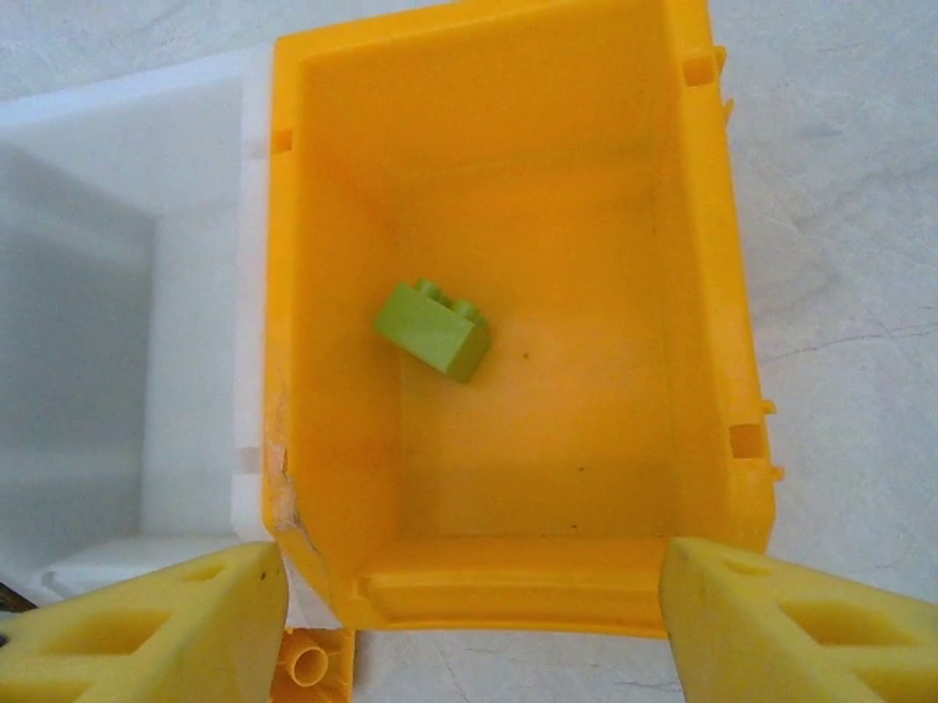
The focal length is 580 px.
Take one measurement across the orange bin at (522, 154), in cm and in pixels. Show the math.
True size ≈ 11.8 cm
Edges: (268, 317), (748, 317)
Size in the image = 748 − 268 = 480 px
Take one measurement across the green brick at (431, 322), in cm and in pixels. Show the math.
True size ≈ 4.0 cm
Edges: (390, 297), (484, 355)
Size in the image = √((484 − 390)² + (355 − 297)²) = 110 px
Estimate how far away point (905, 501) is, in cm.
18.0
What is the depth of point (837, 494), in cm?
18.5
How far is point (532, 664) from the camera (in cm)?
20.1
